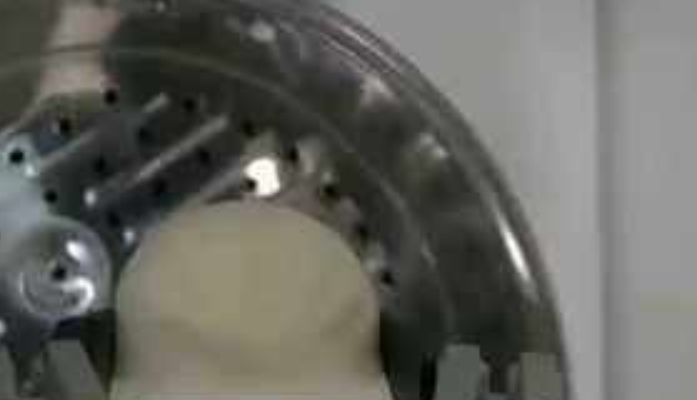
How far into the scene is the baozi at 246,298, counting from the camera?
Roughly 0.229m.

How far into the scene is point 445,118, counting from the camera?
Roughly 0.312m.

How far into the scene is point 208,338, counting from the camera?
Roughly 0.226m.

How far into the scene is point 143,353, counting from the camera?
Roughly 0.226m.

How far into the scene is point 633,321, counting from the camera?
Roughly 0.557m.

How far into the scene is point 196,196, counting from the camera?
Roughly 0.353m.

